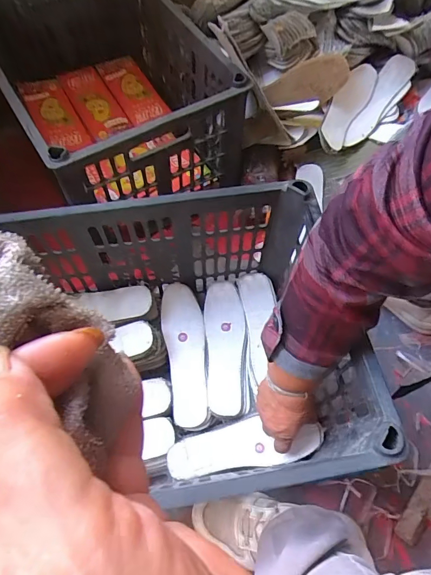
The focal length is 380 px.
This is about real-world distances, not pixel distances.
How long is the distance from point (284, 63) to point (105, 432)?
828 millimetres

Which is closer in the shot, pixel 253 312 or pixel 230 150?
pixel 253 312

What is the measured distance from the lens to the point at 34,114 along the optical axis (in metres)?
0.845

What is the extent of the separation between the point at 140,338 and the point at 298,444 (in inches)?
11.00

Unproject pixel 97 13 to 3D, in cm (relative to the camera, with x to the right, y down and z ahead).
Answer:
(-28.8, -66.8, 92.3)

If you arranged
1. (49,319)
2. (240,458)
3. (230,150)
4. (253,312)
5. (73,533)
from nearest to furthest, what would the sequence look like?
(73,533) < (49,319) < (240,458) < (253,312) < (230,150)

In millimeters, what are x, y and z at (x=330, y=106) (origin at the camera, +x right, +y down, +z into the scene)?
(217, -341, 715)

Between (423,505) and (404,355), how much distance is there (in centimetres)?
23.5

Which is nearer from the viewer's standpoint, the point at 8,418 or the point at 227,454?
the point at 8,418

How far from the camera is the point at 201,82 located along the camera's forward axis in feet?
2.466

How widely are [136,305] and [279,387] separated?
27.4 cm

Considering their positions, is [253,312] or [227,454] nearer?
[227,454]

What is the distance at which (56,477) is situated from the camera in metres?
0.069

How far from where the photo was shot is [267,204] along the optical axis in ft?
1.711

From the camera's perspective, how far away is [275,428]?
1.596 ft

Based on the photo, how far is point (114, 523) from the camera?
67mm

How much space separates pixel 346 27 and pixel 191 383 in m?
0.767

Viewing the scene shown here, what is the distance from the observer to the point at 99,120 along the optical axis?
33.65 inches

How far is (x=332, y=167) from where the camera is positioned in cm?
73.9

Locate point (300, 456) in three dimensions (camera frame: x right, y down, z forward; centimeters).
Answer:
(11.9, 23.7, 53.0)

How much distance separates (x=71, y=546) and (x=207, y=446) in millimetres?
527

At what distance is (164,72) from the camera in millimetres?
882

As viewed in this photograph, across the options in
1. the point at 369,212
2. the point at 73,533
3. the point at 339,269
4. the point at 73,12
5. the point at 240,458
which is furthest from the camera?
the point at 73,12
